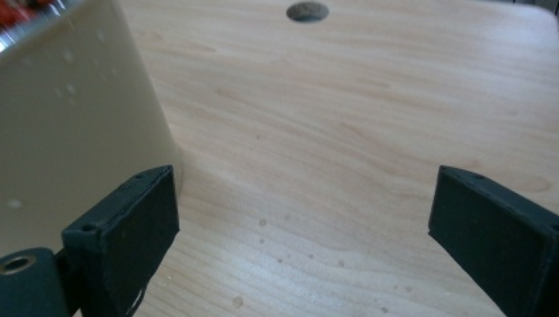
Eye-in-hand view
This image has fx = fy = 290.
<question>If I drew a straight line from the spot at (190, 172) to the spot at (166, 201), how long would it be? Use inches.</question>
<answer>5.2 inches</answer>
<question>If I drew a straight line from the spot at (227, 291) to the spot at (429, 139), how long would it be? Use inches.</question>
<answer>7.0 inches</answer>
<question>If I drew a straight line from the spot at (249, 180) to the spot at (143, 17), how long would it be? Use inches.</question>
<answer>11.0 inches</answer>
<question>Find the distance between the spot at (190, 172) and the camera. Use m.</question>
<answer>0.211 meters</answer>
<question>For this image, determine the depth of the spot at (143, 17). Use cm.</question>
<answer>35.0 centimeters</answer>
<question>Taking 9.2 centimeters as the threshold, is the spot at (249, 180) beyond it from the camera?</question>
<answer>Yes</answer>
